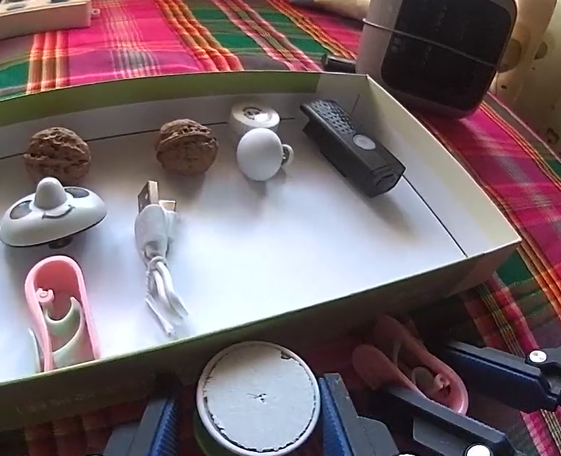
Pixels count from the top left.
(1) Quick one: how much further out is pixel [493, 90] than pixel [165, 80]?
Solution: It's 27 cm deeper.
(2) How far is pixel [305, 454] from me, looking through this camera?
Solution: I'd say 13 cm.
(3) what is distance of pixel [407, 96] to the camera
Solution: Maybe 31 cm.
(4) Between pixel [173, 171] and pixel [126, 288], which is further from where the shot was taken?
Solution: Pixel [173, 171], I'd say.
